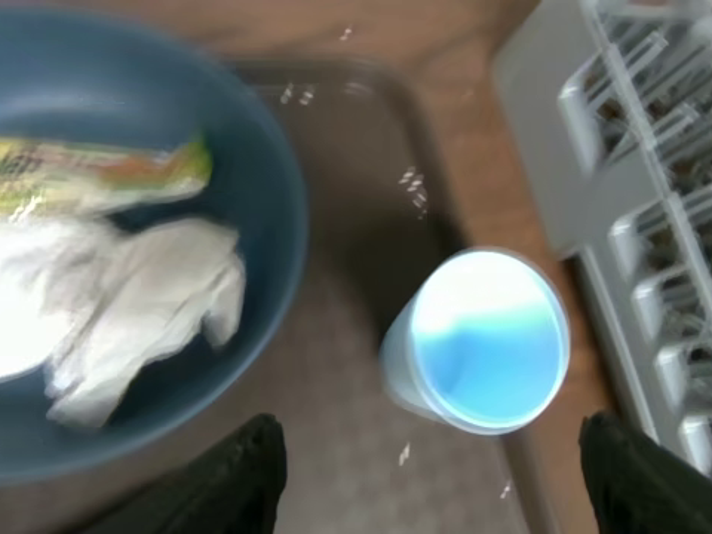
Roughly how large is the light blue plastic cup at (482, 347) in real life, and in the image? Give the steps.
True size ≈ 8.1 cm
Edges: (431, 416), (538, 273)
Size in the image = sqrt((538 - 431)^2 + (416 - 273)^2) = 179 px
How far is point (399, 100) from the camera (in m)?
0.331
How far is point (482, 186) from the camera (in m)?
0.341
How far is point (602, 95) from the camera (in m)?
0.287
